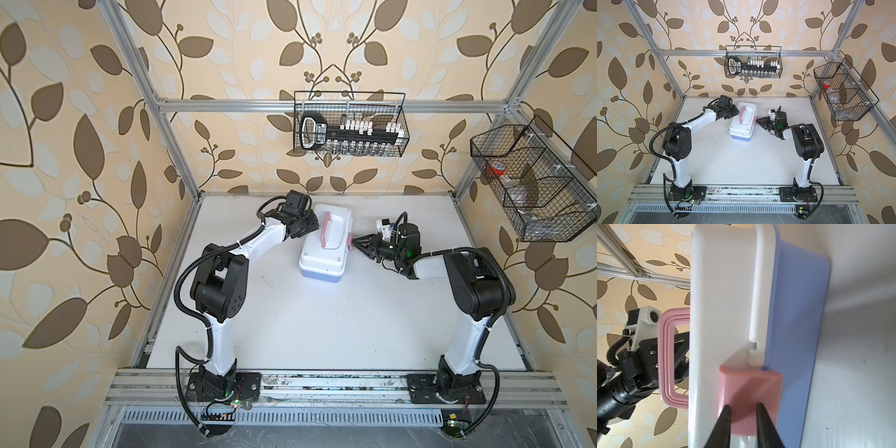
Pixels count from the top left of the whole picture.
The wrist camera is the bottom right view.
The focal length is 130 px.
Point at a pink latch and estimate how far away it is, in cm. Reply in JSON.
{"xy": [750, 384], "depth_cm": 8.6}
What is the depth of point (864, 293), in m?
0.10
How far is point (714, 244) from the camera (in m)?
0.09
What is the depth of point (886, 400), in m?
0.09
